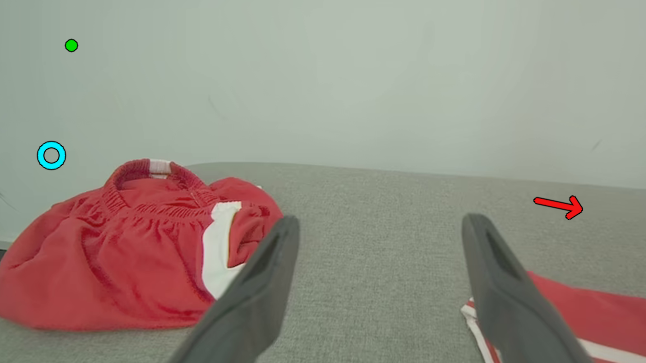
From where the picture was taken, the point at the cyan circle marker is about 742 millimetres away.
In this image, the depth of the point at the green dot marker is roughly 656 millimetres.
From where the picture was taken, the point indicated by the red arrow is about 348 millimetres away.
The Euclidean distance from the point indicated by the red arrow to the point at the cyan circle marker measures 812 millimetres.
